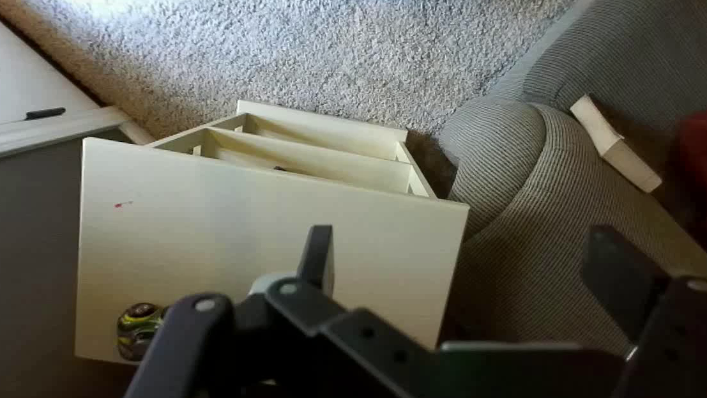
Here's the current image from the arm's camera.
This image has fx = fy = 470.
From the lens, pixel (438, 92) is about 1211 mm away.
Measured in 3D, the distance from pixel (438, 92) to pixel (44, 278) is 929 mm.
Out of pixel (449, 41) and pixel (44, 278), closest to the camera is pixel (44, 278).
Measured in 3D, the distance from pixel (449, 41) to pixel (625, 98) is 501 mm.
